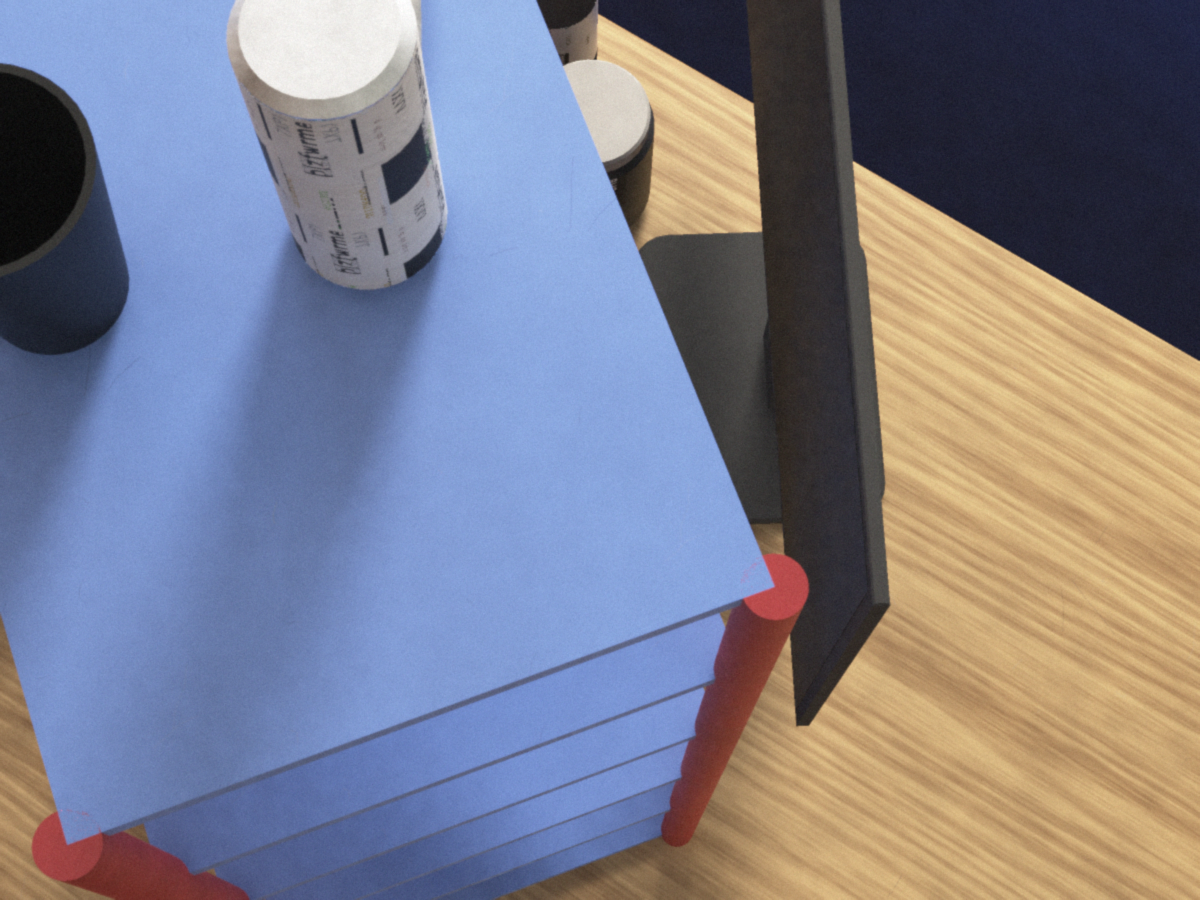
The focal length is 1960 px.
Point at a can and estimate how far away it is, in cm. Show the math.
Location: (344, 132)
Opposite edges: (263, 152), (432, 124)
Apparent size = sqrt((432 - 263)^2 + (152 - 124)^2) = 171 px
Actual size: about 5.1 cm
Distance from the camera = focal length * actual size / apparent size = 1960 * 5.1 / 171 = 58.5 cm
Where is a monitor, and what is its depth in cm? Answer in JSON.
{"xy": [804, 342], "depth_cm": 109.4}
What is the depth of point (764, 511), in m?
1.376
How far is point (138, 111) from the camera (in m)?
0.683
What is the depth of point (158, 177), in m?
0.675
